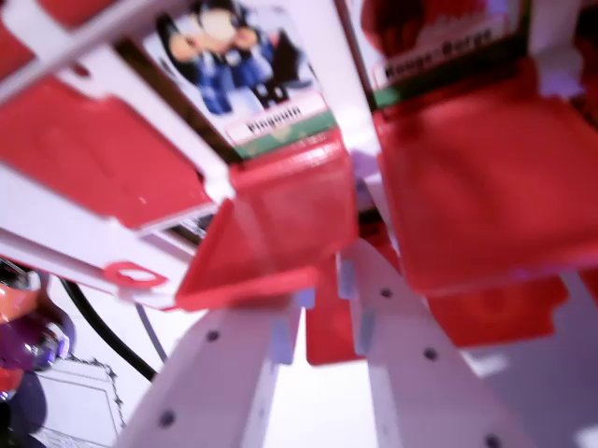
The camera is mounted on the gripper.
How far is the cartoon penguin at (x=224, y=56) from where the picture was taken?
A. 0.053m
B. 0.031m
A
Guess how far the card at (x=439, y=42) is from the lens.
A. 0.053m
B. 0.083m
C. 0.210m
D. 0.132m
A
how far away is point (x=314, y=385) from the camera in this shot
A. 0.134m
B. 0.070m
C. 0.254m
A
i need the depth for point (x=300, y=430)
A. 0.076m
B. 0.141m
B
